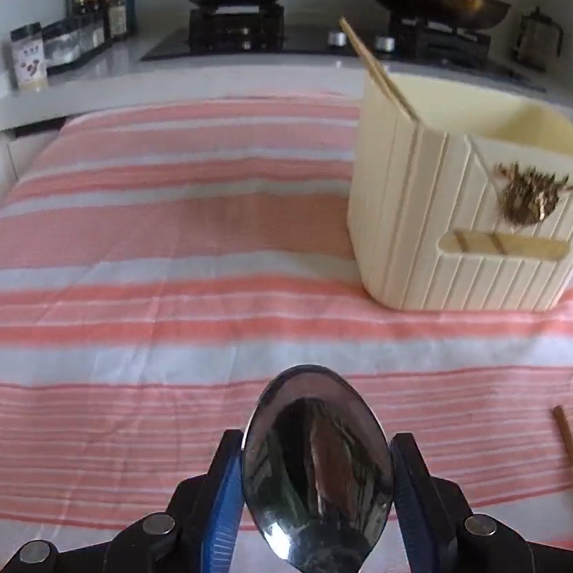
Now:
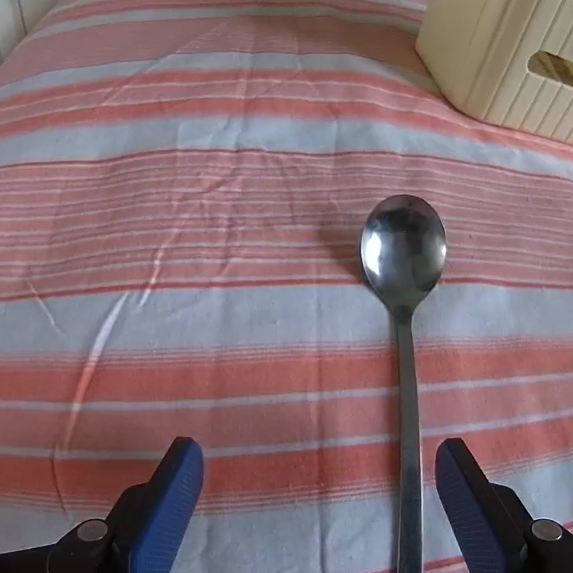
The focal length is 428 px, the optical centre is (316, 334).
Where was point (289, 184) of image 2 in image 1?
[180, 425]
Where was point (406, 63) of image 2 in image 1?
[329, 246]
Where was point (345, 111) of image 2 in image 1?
[246, 331]
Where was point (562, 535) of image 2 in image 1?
on the gripper
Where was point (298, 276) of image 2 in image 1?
hidden
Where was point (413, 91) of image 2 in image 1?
[326, 289]
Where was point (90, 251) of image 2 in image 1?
[20, 482]
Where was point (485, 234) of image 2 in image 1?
hidden
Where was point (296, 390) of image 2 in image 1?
out of view
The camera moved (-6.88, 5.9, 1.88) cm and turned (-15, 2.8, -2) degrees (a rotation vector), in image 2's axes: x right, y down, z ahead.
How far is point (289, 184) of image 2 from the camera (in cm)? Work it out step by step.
Match in image 1: (180, 425)
Lens distortion: too large to triangulate
Depth ≈ 18.8 cm
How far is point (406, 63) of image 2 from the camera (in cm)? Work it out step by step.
Match in image 1: (329, 246)
Lens distortion: too large to triangulate
Depth ≈ 26.8 cm
